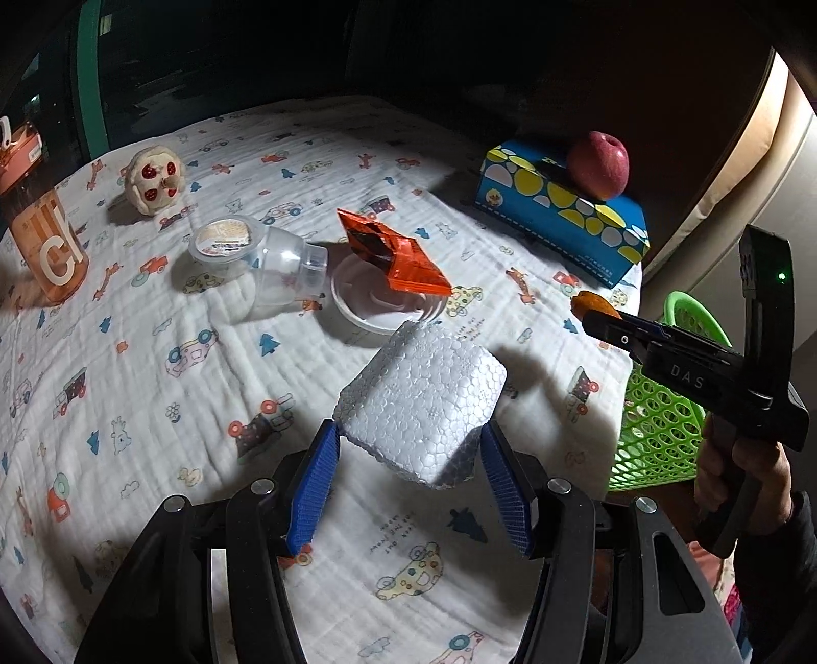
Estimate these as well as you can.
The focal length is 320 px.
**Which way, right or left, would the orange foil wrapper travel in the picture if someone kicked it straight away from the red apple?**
Left.

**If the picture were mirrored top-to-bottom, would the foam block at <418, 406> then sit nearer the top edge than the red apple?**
Yes.

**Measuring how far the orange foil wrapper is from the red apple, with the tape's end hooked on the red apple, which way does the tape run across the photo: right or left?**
Left.

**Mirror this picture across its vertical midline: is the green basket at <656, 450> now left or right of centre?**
Left.

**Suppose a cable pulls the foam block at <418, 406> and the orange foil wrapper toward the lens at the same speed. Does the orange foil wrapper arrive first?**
No.

